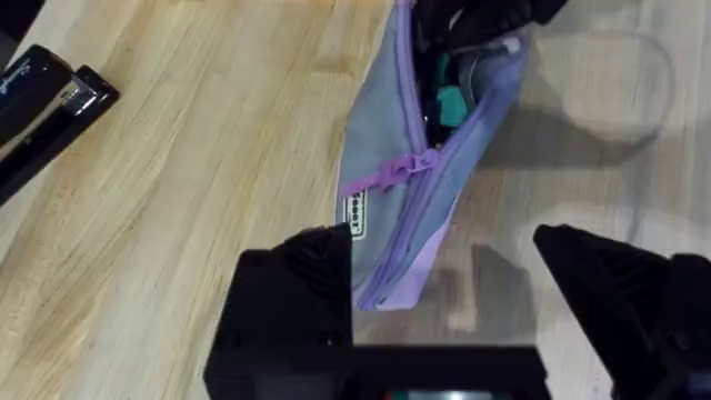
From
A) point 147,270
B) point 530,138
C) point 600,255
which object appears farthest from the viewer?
point 530,138

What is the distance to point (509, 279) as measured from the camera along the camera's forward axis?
310 millimetres

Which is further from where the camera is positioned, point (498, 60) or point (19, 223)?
point (19, 223)

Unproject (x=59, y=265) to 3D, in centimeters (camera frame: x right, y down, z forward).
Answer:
(-23.1, 4.8, 31.9)

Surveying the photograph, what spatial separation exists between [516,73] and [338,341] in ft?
0.792

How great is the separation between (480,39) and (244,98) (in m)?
0.200

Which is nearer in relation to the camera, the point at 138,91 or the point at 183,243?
the point at 183,243

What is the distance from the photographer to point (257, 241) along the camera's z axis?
321 millimetres

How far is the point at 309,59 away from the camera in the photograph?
36.4 cm

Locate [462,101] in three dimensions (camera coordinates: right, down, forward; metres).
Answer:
(0.077, -0.071, 0.281)

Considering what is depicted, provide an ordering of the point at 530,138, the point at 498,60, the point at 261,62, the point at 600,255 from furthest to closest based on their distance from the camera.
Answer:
1. the point at 261,62
2. the point at 530,138
3. the point at 498,60
4. the point at 600,255

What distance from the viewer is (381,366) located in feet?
0.314

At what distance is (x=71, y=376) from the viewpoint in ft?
0.974

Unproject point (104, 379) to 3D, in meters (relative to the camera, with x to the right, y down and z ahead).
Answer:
(-0.181, 0.128, 0.296)

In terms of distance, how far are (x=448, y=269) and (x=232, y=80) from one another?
24.6 centimetres

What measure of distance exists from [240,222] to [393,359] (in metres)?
0.251

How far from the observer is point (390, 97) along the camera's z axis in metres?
0.255

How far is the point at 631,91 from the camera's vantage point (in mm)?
350

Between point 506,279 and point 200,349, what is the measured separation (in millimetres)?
236

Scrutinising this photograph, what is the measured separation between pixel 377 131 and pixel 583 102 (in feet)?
0.678

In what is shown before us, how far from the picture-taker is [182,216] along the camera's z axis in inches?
12.90

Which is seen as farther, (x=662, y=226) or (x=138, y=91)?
(x=138, y=91)

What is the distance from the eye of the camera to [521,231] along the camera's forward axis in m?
0.319
